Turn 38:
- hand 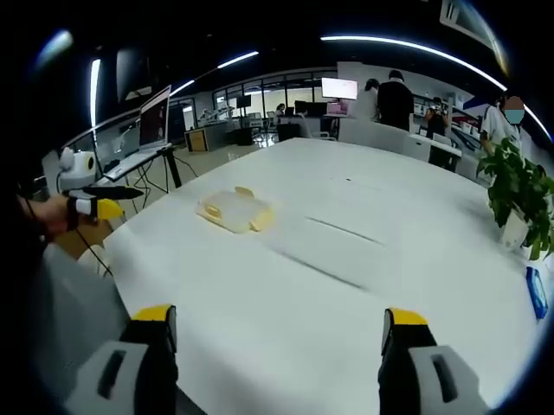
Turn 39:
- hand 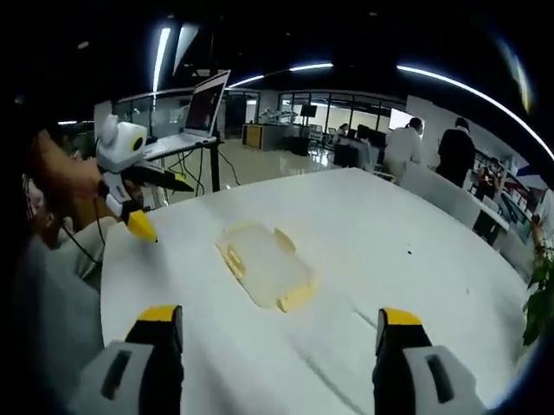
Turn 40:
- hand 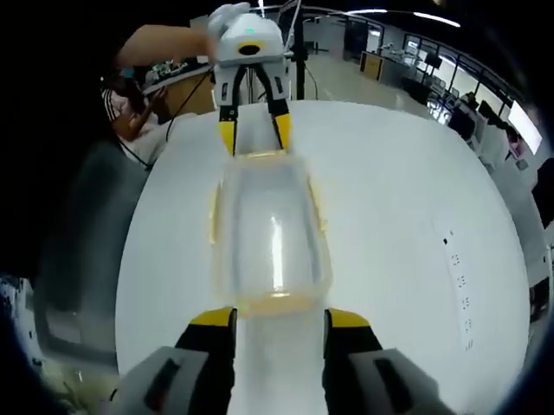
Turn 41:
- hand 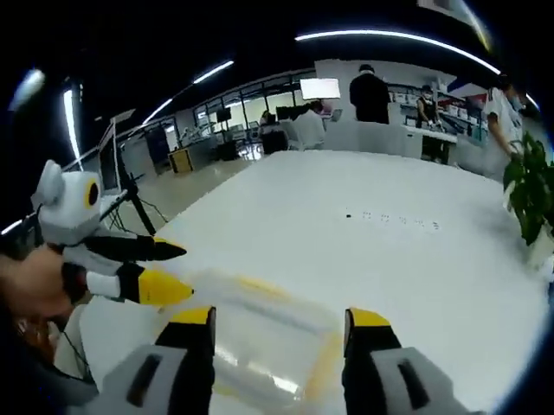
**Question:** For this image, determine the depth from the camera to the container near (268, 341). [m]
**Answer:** approx. 0.190 m

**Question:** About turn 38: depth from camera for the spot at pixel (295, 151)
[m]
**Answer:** approx. 0.821 m

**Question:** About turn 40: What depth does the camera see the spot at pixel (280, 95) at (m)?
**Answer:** approx. 0.198 m

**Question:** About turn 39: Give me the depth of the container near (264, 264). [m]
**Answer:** approx. 0.301 m

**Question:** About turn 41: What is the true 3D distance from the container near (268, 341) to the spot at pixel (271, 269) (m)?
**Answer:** approx. 0.125 m

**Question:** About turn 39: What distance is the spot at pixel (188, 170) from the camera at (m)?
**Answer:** approx. 2.834 m

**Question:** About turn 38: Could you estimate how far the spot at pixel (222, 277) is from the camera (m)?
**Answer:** approx. 0.256 m

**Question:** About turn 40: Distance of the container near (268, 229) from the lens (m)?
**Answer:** approx. 0.257 m

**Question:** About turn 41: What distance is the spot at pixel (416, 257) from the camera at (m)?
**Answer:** approx. 0.242 m

